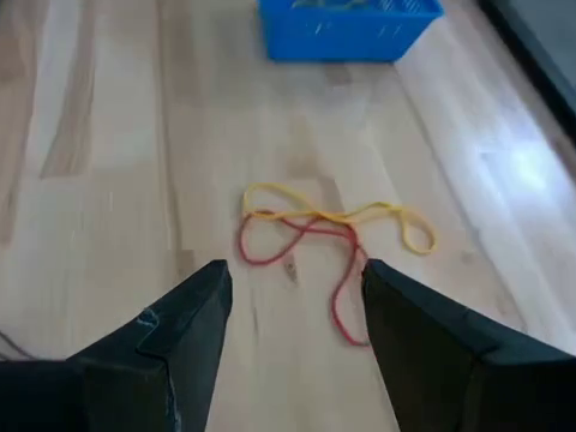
The estimated depth of the blue basket located at (359,30) from the camera is 0.324 metres.
To center the blue basket located at (359,30) on the tool axis, the gripper moves 0.067 metres right and 0.084 metres up.
